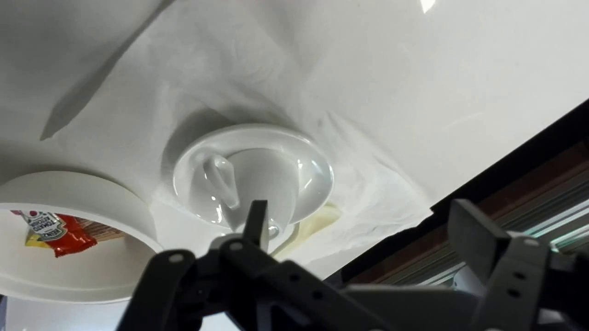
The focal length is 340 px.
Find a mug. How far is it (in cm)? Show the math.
Pixel: (264, 179)
Edges: (220, 199), (299, 188)
Span in pixels = √((299 − 220)² + (199 − 188)²) = 80 px
True span ≈ 5.7 cm
Distance from the camera = focal length × true span / span in pixels = 340 × 5.7 / 80 = 24.2 cm
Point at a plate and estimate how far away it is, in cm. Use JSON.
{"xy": [309, 158], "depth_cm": 24.6}
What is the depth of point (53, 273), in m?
0.295
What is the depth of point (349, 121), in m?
0.237
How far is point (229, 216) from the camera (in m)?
0.229
